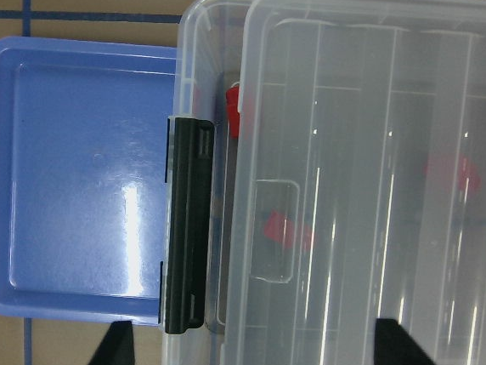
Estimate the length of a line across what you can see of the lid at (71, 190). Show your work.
Actual span ≈ 33.2 cm
Edge pixels: (64, 318), (80, 42)
Span in pixels = √((80 - 64)² + (318 - 42)²) = 276 px
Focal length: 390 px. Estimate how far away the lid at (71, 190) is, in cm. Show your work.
Distance = focal length × actual span / span in pixels = 390 × 33.2 / 276 = 46.9 cm
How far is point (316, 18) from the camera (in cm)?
30.2
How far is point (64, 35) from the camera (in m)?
0.48
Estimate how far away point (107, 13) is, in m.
0.48
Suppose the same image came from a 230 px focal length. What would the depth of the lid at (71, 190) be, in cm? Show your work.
Distance = focal length × actual span / span in pixels = 230 × 33.2 / 276 = 27.7 cm
